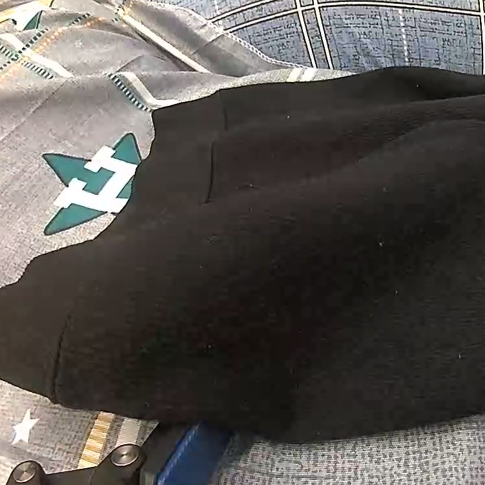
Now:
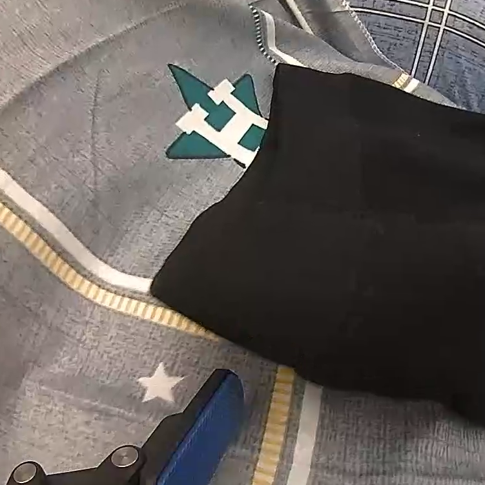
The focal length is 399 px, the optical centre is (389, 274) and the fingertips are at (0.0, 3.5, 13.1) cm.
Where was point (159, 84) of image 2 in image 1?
[35, 175]
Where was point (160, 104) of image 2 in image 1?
[37, 191]
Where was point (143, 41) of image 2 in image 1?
[16, 145]
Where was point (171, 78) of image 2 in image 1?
[46, 166]
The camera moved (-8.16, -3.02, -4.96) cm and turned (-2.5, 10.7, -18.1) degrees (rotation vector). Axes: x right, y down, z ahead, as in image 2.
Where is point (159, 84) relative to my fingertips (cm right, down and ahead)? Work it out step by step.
In image 1: (35, 175)
Lens distortion: too large to triangulate
Estimated depth ≈ 16.3 cm
Right of the camera ≈ -11.8 cm
Down from the camera ≈ -9.8 cm
From the fingertips = (right, down, depth) - fingertips = (-11.8, -9.8, 16.3) - (0.0, 3.5, 13.1) = (-11.8, -13.3, 3.2) cm
Between the fingers? no
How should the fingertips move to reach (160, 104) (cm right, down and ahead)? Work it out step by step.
In image 1: (37, 191)
Lens distortion: too large to triangulate
Estimated depth ≈ 16.3 cm
Right of the camera ≈ -11.5 cm
Down from the camera ≈ -8.6 cm
From the fingertips = (right, down, depth) - fingertips = (-11.5, -8.6, 16.3) - (0.0, 3.5, 13.1) = (-11.5, -12.1, 3.2) cm
Between the fingers? no
